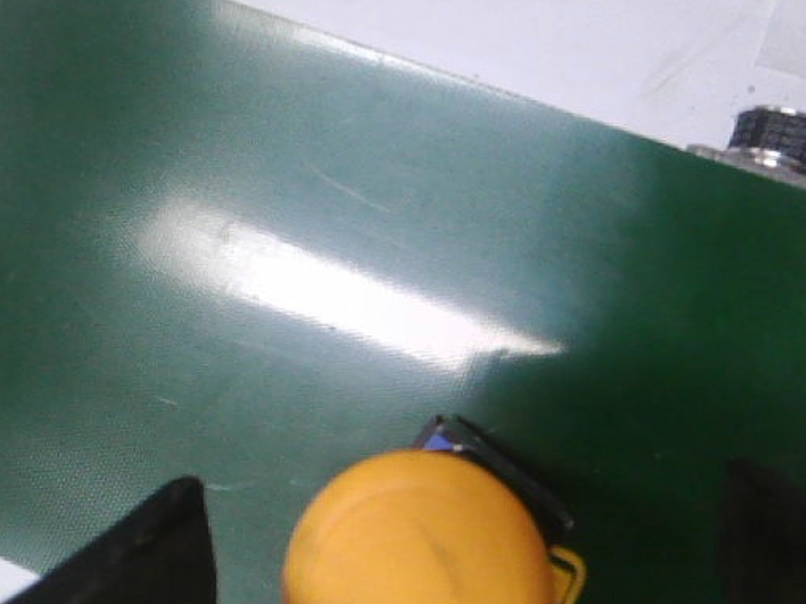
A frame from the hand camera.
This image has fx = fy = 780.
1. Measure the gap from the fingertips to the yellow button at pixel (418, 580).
11 millimetres
